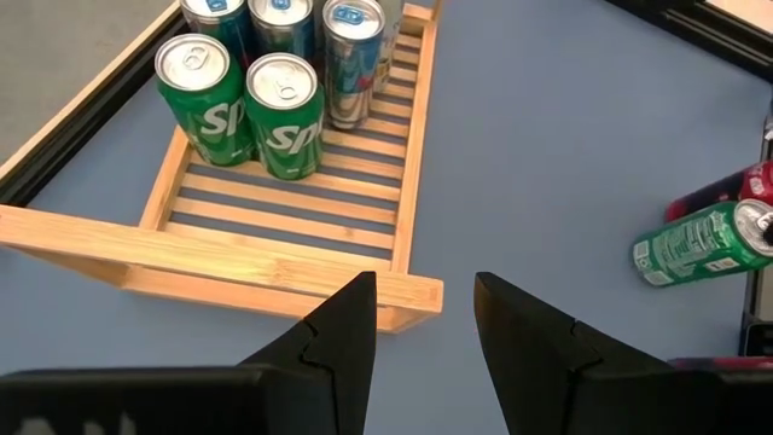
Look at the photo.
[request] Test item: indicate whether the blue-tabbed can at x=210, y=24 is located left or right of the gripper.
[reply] Left.
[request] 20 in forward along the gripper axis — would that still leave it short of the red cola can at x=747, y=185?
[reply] no
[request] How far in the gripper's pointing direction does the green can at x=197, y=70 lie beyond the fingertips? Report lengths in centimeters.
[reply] Roughly 22.7 cm ahead of the tips.
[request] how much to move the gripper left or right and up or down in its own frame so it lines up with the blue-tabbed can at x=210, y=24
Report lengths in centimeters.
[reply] To center the blue-tabbed can at x=210, y=24 on the tool axis, the gripper moves 15.5 cm left and 9.7 cm up.
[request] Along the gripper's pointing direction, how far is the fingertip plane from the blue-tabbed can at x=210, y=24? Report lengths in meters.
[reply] Something like 0.249 m.
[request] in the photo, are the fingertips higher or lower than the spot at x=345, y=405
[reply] In the photo, the fingertips appear higher than the spot at x=345, y=405.
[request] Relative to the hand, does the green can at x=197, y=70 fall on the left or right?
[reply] Confirmed: left.
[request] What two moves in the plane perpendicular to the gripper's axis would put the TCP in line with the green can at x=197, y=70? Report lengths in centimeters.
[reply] Aligning the claw with the green can at x=197, y=70 in gripper coordinates takes 16.1 cm left and 6.2 cm up.
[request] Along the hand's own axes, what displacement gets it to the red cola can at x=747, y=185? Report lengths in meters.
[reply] Using the gripper's own axes, the move from the fingertips to the red cola can at x=747, y=185 is 0.338 m right, 0.041 m down and 0.272 m forward.
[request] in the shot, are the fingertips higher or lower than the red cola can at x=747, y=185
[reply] In the shot, the fingertips appear lower than the red cola can at x=747, y=185.
